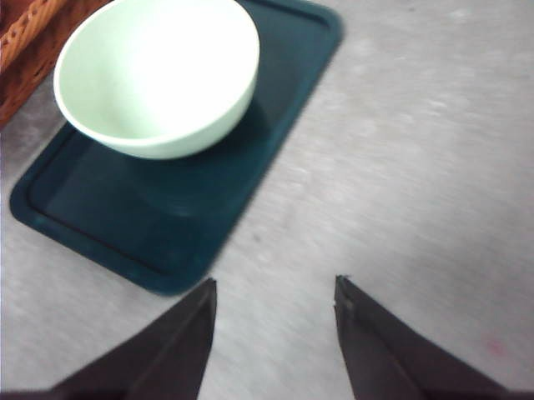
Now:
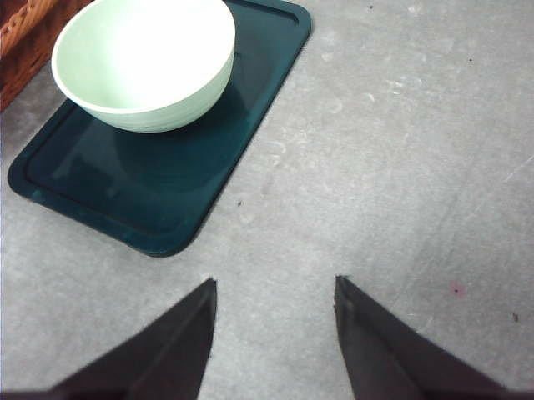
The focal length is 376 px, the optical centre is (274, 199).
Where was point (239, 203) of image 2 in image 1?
[257, 238]
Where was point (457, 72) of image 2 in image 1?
[508, 90]
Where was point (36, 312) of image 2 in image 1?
[37, 355]
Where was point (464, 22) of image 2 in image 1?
[516, 32]
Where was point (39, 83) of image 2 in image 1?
[44, 94]
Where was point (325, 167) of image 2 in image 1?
[354, 200]
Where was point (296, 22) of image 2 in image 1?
[326, 28]
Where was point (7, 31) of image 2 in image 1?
[6, 42]
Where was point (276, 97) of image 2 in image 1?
[301, 115]
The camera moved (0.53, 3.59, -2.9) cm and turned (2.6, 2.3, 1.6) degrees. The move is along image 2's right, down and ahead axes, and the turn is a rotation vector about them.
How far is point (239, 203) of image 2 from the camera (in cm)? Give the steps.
Same point in image 1: (257, 238)
Lens distortion: small
Without the rotation = (257, 238) rotated by (-2.6, -2.3, -1.6) degrees = (243, 256)
Disparity in y = 256 - 203 = 53 px
Pixels from centre = 256 - 199 = 57 px
Depth = (focal length * move down - pixels from centre * move ahead) / disparity = (376 * 3.59 - 57 * (-2.9)) / 53 = (1349.84 - (-165.3)) / 53 = 1515.14 / 53 = 28.6 cm
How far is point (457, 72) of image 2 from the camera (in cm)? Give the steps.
Same point in image 1: (508, 90)
Lens distortion: small
Without the rotation = (508, 90) rotated by (-2.6, -2.3, -1.6) degrees = (482, 105)
Disparity in y = 105 - 72 = 33 px
Pixels from centre = 105 - 199 = -94 px
Depth = (focal length * move down - pixels from centre * move ahead) / disparity = (376 * 3.59 - (-94) * (-2.9)) / 33 = (1349.84 - 272.6) / 33 = 1077.24 / 33 = 32.6 cm
